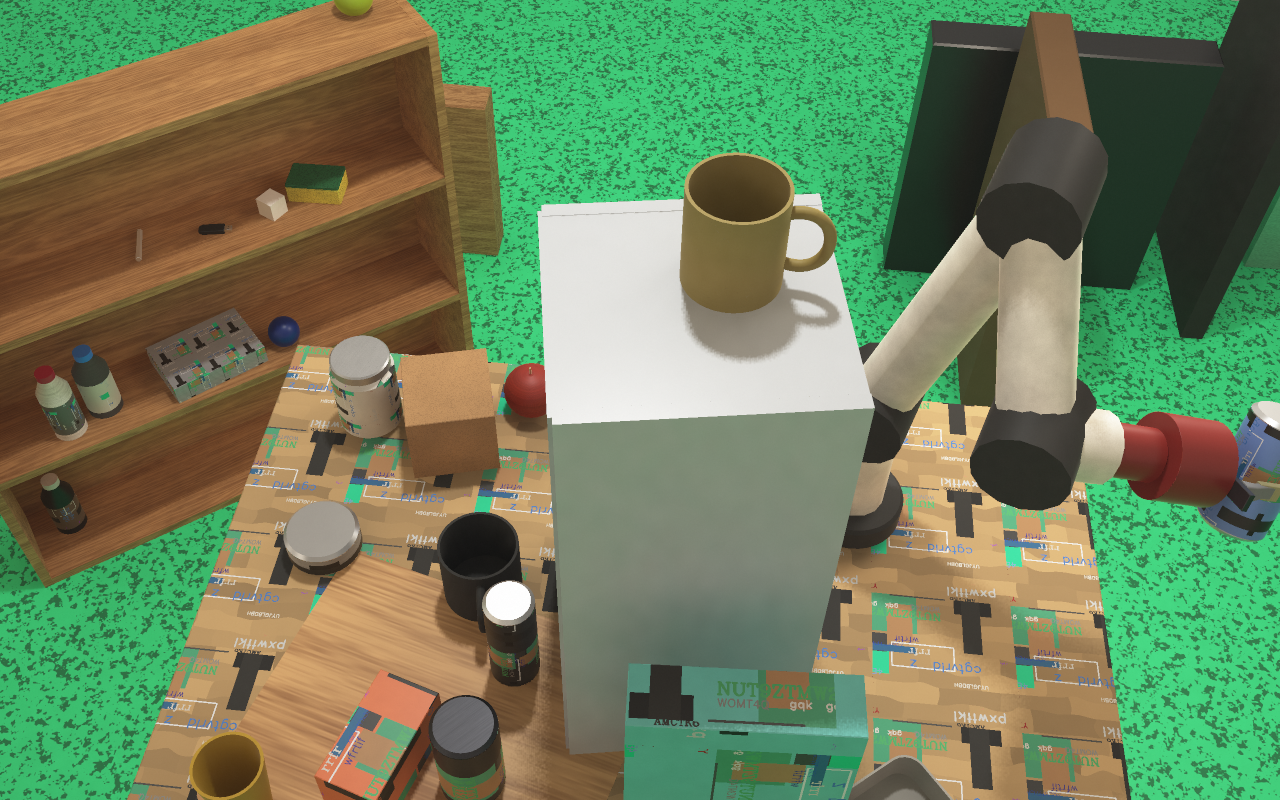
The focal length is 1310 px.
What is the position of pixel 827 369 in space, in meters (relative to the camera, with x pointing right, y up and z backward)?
(0.140, 0.023, -0.977)

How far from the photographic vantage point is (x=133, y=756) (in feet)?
7.190

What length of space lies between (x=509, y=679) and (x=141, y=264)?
44.33 inches

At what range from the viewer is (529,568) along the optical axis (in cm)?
149.2

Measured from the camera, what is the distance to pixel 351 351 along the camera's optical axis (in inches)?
61.10

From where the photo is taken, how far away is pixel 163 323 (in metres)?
2.360

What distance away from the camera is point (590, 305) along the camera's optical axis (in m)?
1.016

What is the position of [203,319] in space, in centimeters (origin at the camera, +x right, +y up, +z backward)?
(-80.4, 14.8, -240.5)

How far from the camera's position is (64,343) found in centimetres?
226.9

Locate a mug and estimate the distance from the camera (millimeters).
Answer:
[742, 250], 963 millimeters

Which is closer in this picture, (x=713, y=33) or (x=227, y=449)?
(x=227, y=449)

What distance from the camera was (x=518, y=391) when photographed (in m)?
1.594

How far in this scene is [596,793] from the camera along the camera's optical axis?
1.319 metres

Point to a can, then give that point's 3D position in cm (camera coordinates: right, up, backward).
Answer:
(1252, 469), at (56.6, -6.4, -120.7)

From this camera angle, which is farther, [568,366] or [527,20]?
[527,20]

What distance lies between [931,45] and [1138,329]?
0.825m

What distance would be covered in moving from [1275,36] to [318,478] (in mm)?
2009

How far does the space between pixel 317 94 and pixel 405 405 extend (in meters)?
0.917

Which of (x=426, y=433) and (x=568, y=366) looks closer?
(x=568, y=366)
